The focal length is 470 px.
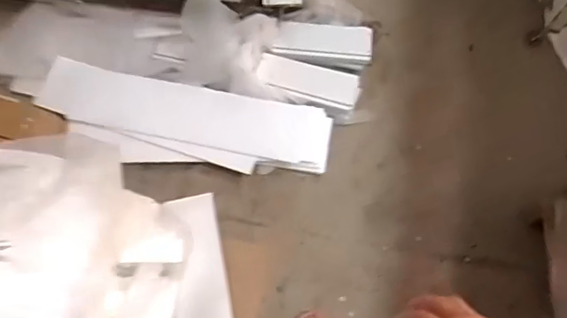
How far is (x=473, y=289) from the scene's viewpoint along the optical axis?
4.125 feet

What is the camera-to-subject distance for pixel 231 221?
1.350 meters

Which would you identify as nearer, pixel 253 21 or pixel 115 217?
pixel 115 217

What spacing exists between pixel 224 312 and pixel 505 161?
0.920 metres

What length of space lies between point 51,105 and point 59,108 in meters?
0.027

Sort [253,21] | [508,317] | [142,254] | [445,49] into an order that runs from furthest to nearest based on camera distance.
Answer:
[445,49] → [253,21] → [508,317] → [142,254]

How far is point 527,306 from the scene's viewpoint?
1.198 meters

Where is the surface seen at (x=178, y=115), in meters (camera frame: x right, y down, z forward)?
(-0.325, -0.136, 1.464)

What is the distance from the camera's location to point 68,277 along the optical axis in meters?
1.020

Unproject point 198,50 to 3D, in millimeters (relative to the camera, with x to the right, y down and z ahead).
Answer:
(-255, -324, 1411)

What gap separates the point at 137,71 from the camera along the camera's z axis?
1.463m

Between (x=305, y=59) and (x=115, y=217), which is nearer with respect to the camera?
(x=115, y=217)

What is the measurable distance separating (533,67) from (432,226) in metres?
0.605

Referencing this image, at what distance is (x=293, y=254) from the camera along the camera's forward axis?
1322 millimetres

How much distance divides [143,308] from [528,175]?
1070 millimetres

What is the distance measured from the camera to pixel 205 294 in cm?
109.5

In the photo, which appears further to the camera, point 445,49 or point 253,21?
point 445,49

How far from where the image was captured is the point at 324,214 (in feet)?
4.390

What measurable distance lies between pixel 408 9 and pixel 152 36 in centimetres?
89.8

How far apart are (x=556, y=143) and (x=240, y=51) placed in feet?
3.172

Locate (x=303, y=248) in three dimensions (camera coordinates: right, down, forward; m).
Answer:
(0.057, 0.252, 1.328)

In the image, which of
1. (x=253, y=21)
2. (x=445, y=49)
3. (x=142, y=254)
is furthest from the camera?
(x=445, y=49)

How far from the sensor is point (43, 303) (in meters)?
1.030
